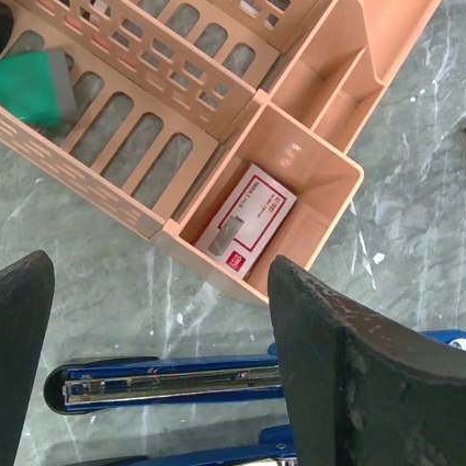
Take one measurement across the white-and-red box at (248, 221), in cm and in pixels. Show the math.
Physical size ≈ 3.7 cm
Endpoints: (223, 204), (271, 237)
Size in the image = sqrt((271 - 223)^2 + (237 - 204)^2) = 58 px
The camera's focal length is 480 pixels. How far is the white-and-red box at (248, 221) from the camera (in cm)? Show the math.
Distance = focal length * physical size / size in the image = 480 * 3.7 / 58 = 30.6 cm
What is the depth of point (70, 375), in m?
0.263
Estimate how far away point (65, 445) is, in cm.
28.4
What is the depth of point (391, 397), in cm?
6.3
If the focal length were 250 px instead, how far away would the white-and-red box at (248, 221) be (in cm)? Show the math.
Distance = focal length * physical size / size in the image = 250 * 3.7 / 58 = 15.9 cm
